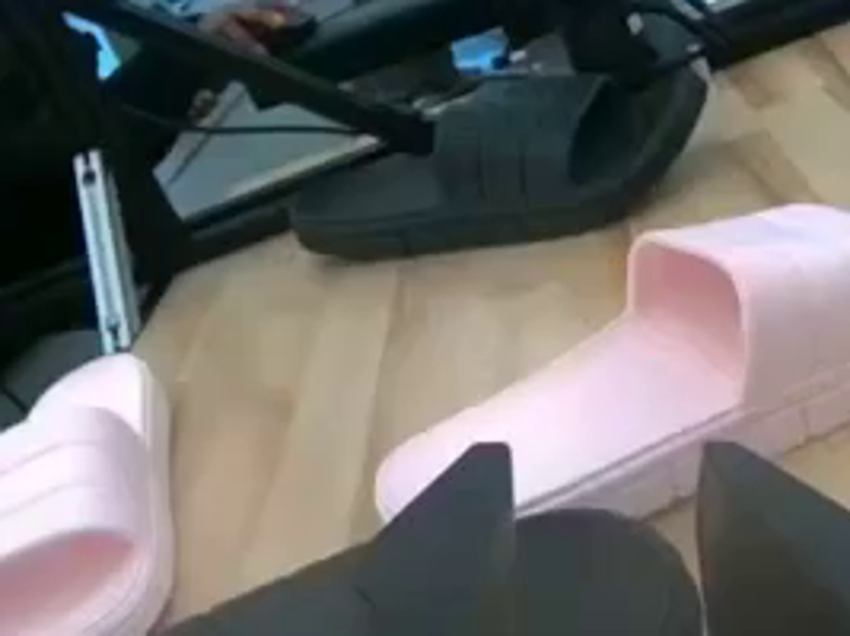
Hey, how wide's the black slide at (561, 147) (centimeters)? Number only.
9.5

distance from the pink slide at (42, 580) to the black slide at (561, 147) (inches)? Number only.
12.6

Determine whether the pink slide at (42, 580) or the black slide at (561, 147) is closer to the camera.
pink slide

